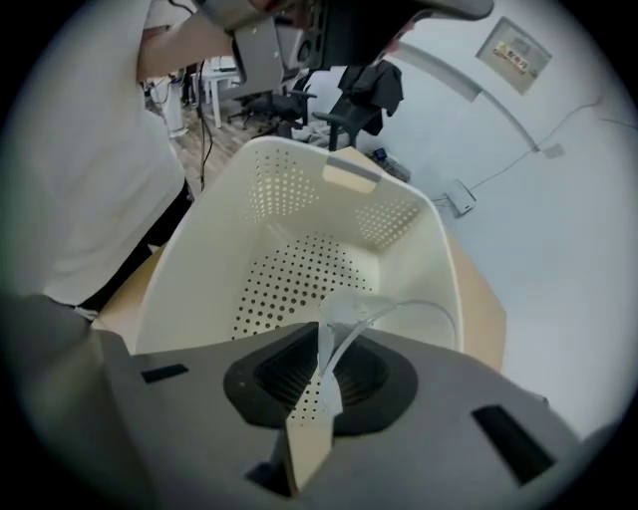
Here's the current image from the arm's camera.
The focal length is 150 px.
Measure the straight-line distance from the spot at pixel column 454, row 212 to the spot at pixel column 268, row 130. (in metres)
Roughly 2.72 metres.
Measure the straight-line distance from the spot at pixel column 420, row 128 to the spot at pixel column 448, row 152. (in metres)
Roughly 0.36 metres.
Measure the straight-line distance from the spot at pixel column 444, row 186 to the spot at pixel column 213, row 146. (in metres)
Roughly 2.93 metres.
